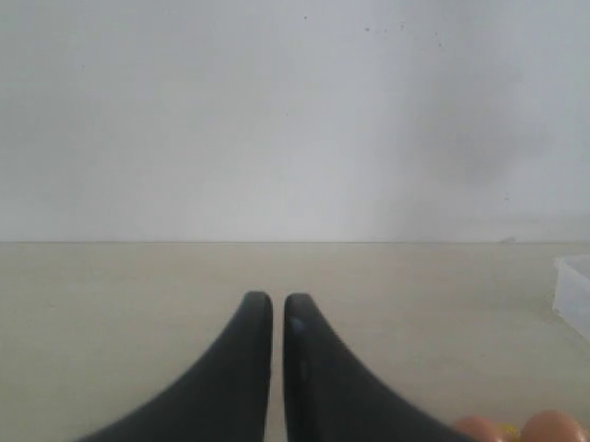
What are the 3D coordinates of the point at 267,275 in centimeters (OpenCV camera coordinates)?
(-3.3, 6.5, 61.9)

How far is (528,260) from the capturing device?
68.9cm

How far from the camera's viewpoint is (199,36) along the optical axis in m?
0.587

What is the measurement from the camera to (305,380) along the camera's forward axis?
80 mm

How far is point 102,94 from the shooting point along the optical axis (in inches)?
24.08

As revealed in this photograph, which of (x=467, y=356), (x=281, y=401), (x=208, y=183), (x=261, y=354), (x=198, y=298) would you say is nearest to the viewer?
(x=261, y=354)

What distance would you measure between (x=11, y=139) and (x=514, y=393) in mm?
610

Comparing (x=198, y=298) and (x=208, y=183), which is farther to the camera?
(x=208, y=183)

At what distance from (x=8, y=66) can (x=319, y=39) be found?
358mm

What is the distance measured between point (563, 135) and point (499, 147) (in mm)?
81

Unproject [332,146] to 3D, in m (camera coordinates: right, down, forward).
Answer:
(0.048, -0.096, 0.665)

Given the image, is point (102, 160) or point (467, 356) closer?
point (467, 356)

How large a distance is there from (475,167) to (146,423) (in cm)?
69.2

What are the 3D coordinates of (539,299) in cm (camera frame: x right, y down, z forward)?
(26.8, 8.6, 58.1)

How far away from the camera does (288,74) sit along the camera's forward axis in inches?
24.27

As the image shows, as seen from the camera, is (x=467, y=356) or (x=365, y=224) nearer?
(x=467, y=356)

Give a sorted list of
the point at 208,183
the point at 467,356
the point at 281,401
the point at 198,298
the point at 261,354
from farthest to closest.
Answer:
the point at 208,183 > the point at 198,298 > the point at 467,356 > the point at 281,401 > the point at 261,354

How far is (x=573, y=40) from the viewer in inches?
24.61

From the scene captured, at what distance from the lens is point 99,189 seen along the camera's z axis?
2.189ft

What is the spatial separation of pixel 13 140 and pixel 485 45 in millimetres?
581

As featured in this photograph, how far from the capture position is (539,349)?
481 millimetres

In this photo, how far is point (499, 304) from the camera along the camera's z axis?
56.8 centimetres

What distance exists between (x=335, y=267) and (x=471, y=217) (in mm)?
222
